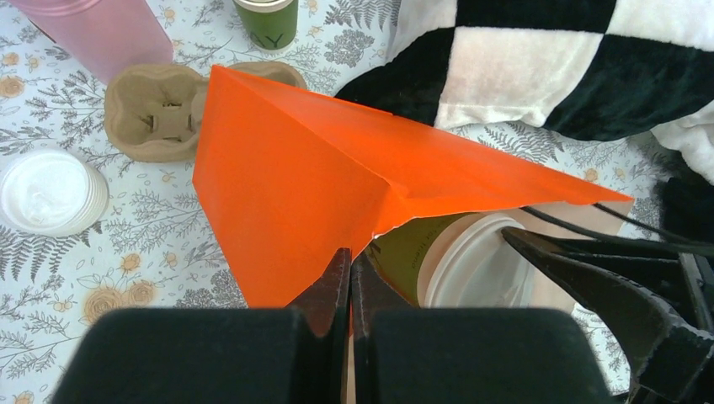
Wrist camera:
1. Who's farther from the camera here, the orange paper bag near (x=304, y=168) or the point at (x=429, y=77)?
point at (x=429, y=77)
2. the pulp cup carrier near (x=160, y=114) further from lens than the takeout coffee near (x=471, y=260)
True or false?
True.
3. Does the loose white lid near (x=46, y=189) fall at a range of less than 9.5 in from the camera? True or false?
False.
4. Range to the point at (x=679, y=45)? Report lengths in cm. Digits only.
35.8
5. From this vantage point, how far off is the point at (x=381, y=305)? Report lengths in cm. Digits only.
8.6
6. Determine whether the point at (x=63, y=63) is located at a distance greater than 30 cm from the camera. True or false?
True.
